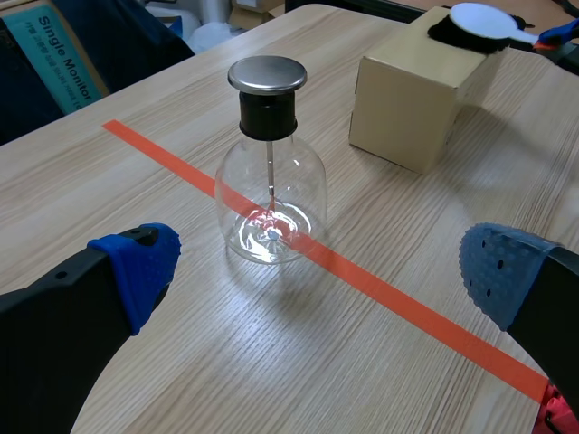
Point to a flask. column 271, row 180
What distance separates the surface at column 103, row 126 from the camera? Relative to the camera, the surface at column 103, row 126 sits at a depth of 45.8 cm.
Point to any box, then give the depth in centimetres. column 407, row 99, 33.9 cm
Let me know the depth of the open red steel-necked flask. There isn't an open red steel-necked flask in this view.
